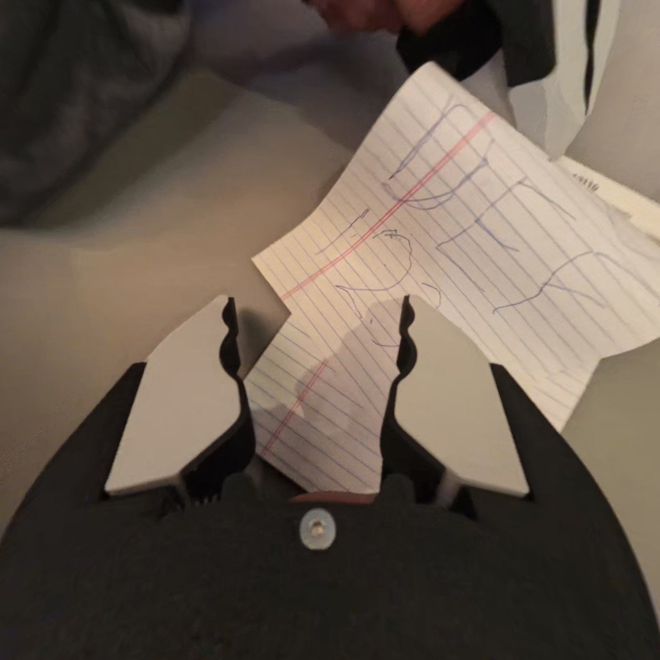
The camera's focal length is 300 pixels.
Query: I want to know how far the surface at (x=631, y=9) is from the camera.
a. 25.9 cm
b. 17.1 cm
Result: b.
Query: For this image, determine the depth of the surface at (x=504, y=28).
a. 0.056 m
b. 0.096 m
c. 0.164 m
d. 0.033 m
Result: b.
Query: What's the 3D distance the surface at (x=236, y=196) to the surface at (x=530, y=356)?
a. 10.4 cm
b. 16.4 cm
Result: b.
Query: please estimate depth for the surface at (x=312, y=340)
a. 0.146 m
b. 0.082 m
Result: a.
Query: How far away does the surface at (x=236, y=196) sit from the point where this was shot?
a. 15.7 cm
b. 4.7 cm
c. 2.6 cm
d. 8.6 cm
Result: a.
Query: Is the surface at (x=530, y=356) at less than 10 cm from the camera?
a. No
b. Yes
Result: a.
